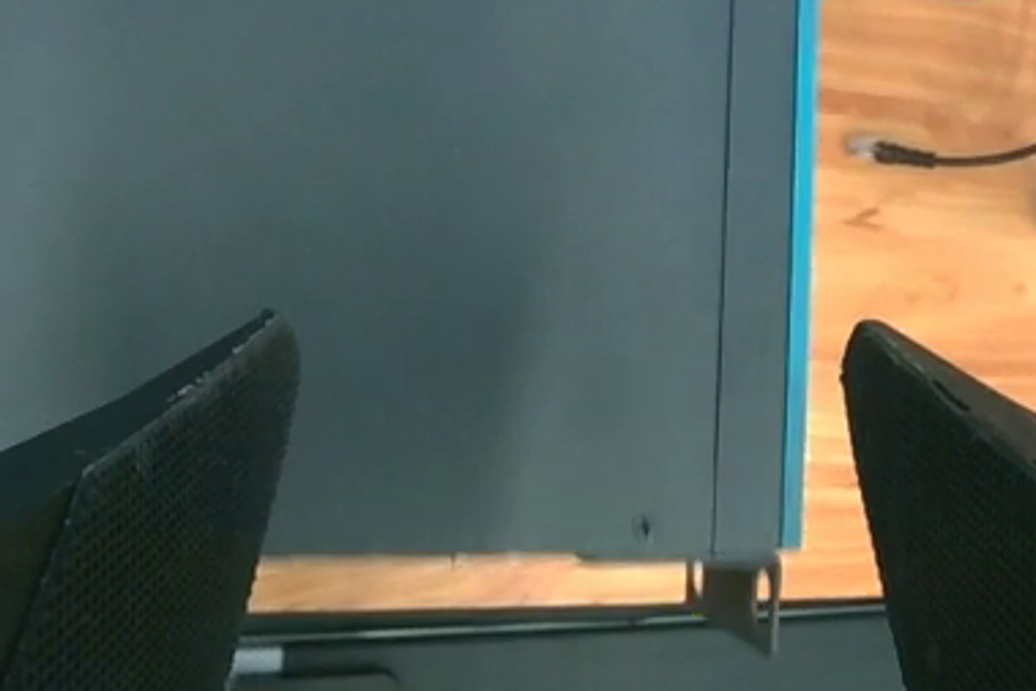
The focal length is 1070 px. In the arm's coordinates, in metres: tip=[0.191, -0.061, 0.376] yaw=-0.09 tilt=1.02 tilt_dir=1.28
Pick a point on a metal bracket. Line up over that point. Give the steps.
Metal bracket: at (728, 591)
Where the gripper would land: (488, 331)
Error right in the picture ≈ 0.056 m
Error up in the picture ≈ -0.055 m
Picture right, in the arm's axes = (cos(yaw), sin(yaw)) = (cos(-0.09), sin(-0.09)) = (0.996, -0.090)
Picture up, in the arm's axes = (-sin(yaw), cos(yaw)) = (0.090, 0.996)
Move = error right * picture right + error up * picture up = 0.056 * (0.996, -0.090) + (-0.055) * (0.090, 0.996) = (0.051, -0.060) m
Target = tip + move = (0.191, -0.061) + (0.051, -0.060) = (0.242, -0.121) m
Length of the move = sqrt(0.051^2 + (-0.060)^2) = 0.079 m
Lined up before the move (within 0.02 m)? 0.079 >= 0.02, so no
